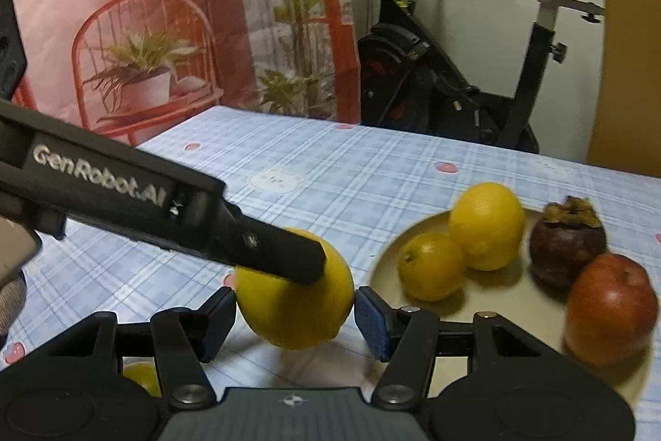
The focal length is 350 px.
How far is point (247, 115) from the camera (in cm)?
59.2
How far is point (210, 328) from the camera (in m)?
0.104
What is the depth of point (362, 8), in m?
1.316
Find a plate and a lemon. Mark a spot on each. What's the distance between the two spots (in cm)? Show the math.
Plate: pixel (509, 292), depth ≈ 19.8 cm
Lemon: pixel (294, 315), depth ≈ 12.8 cm
Offset in the image plane ≈ 14.6 cm
Depth offset = 19.8 - 12.8 = 7.0 cm
Straight-line distance = sqrt(offset in the image plane^2 + depth offset^2) = sqrt(14.6^2 + 7.0^2) = 16.2 cm
